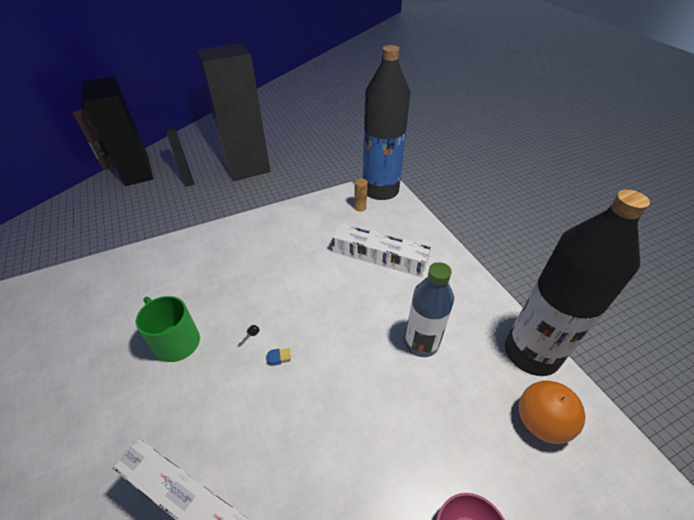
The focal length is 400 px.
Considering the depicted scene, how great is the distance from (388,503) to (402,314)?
0.292 m

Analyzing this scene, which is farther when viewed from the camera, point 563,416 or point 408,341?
point 408,341

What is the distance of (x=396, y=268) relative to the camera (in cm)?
76.0

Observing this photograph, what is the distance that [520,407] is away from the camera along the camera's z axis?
541 mm

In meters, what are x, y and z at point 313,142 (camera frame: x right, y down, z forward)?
(-0.231, -0.815, 2.747)

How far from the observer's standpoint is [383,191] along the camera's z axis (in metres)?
0.893

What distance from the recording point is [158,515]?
1.601 feet

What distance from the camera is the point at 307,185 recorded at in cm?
241.1

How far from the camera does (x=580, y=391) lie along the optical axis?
59.6 centimetres

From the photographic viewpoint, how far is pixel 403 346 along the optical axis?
2.131ft

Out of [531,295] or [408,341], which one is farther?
[408,341]

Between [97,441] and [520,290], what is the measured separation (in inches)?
68.48

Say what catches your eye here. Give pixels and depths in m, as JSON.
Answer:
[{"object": "box", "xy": [381, 249], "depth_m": 0.743}, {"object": "bottle", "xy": [429, 311], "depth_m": 0.547}, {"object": "mug", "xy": [164, 320], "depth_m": 0.654}]

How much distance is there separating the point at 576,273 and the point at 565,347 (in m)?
0.144

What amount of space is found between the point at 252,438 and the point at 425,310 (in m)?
0.299

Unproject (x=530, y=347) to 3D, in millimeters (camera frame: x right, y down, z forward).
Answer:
(268, 127, 578)

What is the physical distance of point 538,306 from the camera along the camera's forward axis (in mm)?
536

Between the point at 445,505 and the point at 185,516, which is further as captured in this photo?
the point at 445,505
